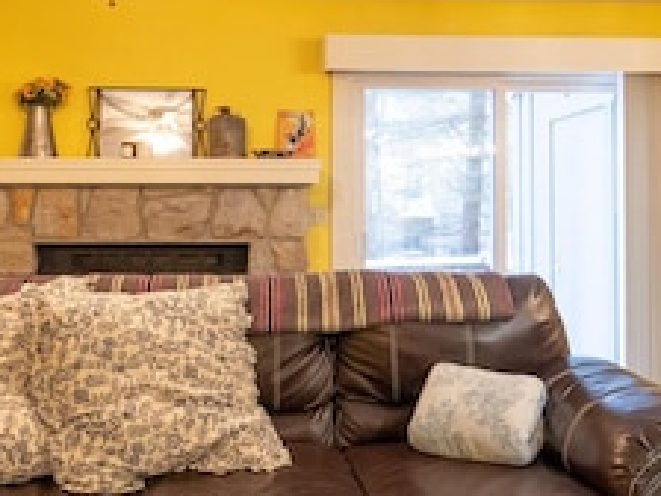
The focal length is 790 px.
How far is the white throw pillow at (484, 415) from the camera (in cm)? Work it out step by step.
Opposite edges: (414, 405), (545, 424)
True span ≈ 34.6 cm
Span in the image = √((545 − 414)² + (424 − 405)²) = 132 px
Depth = focal length × true span / span in the image = 790 × 34.6 / 132 = 207.1 cm
